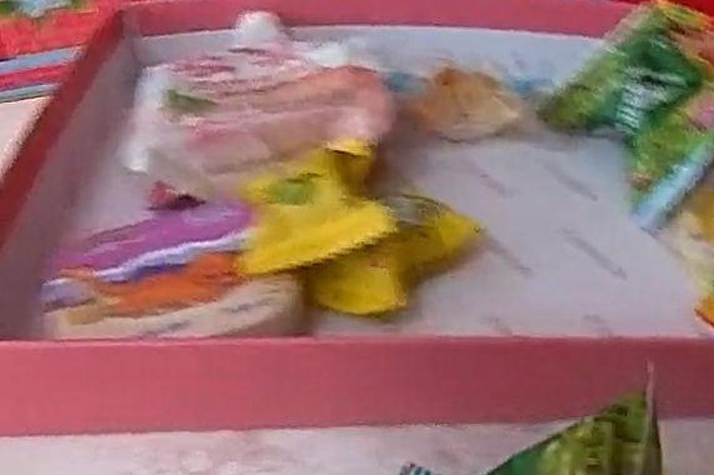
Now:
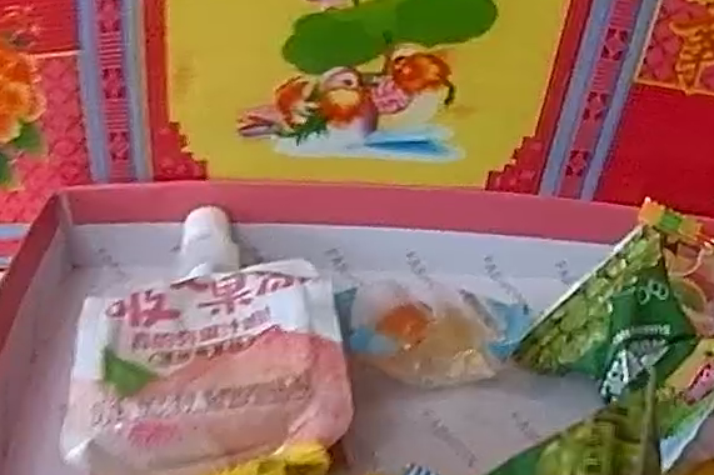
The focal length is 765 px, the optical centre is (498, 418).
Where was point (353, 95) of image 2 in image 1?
out of view
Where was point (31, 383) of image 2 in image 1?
[96, 152]
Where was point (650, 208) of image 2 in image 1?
[660, 3]
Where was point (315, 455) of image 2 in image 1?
[358, 148]
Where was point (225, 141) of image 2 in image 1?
out of view
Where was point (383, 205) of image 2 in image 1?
[417, 6]
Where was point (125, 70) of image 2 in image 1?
out of view
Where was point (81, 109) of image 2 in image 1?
out of view
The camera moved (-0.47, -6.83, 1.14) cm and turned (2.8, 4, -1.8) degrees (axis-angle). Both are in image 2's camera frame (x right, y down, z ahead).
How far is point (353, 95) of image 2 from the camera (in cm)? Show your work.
In image 1: out of view, so can't triangulate
Depth ≈ 20.8 cm
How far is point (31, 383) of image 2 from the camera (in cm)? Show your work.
In image 1: (96, 152)
Lens distortion: too large to triangulate
Depth ≈ 19.0 cm
